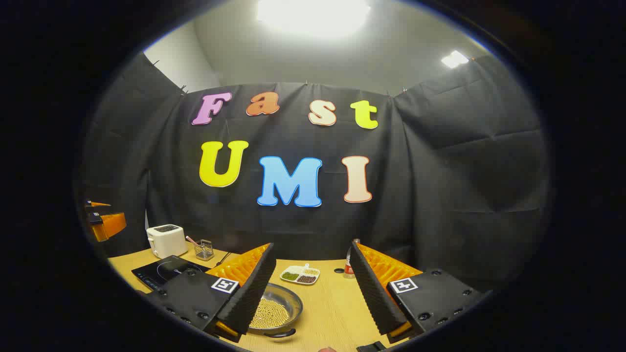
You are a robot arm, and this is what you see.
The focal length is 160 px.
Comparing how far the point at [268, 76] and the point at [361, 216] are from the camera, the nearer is the point at [361, 216].
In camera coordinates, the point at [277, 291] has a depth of 44.0 cm.
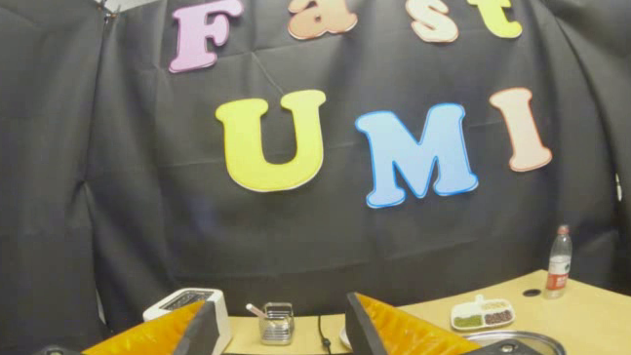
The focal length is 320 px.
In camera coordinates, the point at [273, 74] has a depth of 99.5 cm.
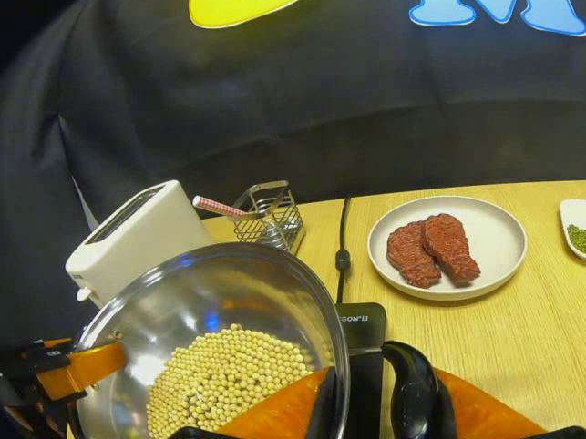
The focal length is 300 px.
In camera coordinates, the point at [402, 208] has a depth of 41.8 cm.
